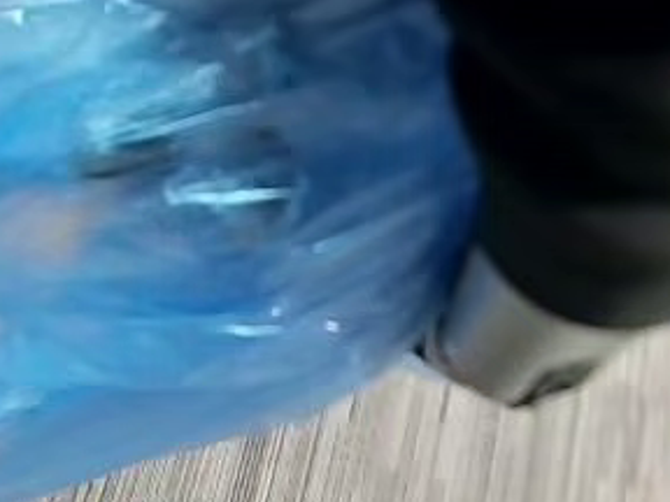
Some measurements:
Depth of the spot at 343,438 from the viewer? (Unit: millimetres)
813 mm

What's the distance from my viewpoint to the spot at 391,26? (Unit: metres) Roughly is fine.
0.09 m

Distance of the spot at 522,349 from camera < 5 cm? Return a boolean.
False

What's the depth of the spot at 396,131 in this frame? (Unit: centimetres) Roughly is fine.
10 cm

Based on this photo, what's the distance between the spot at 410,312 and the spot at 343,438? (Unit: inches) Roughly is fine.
29 in

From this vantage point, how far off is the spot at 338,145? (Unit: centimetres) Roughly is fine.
10 cm

